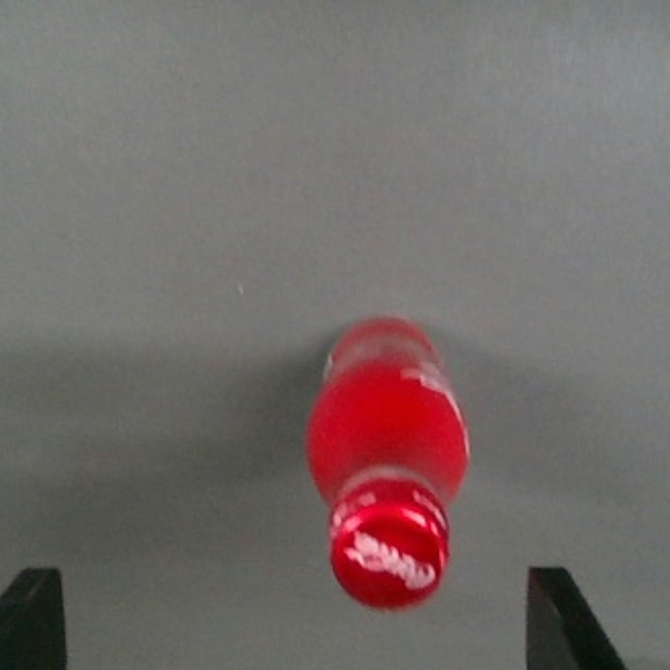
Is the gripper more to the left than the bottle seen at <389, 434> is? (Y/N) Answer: Y.
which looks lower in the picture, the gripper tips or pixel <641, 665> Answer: Pixel <641, 665>.
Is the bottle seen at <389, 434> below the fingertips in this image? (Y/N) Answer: N.
